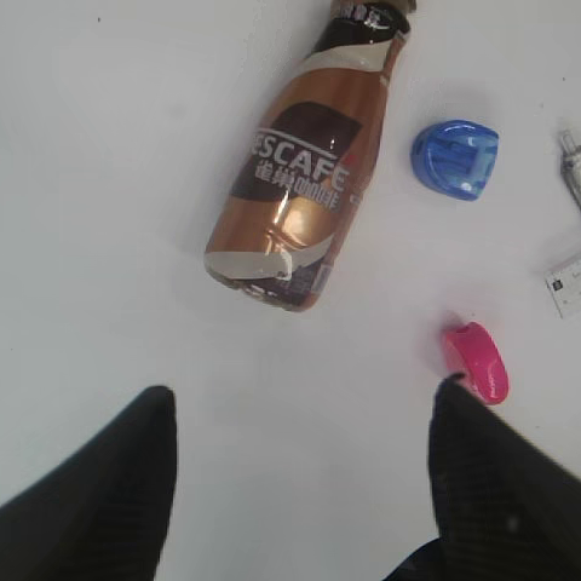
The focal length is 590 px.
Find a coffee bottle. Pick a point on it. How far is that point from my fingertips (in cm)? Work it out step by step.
Where the fingertips would meet: at (303, 427), depth: about 12.0 cm
Coffee bottle: at (294, 183), depth: about 24.7 cm
Ahead = object depth - fingertip depth = 24.7 - 12.0 = 12.7 cm
Right of the fingertips: about -0.1 cm
Down from the fingertips: about -6.8 cm
Straight-line distance = sqrt(ahead^2 + right^2 + down^2) = sqrt(12.7^2 + (-0.1)^2 + (-6.8)^2) = 14.4 cm
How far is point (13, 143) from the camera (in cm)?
28.2
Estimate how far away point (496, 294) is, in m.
0.328
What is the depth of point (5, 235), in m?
0.289
